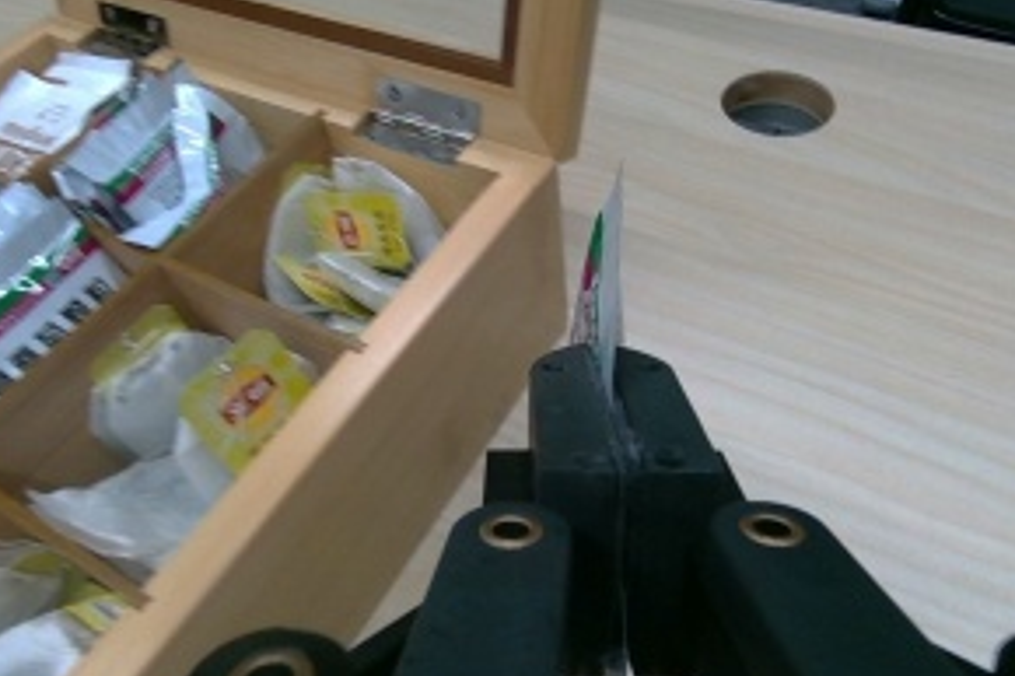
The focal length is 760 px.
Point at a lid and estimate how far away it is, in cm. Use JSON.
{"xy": [495, 29], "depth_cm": 22.2}
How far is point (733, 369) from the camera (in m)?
0.26
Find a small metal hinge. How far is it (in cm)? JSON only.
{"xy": [421, 120], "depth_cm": 23.4}
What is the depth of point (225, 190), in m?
0.23
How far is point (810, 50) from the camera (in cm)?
36.9
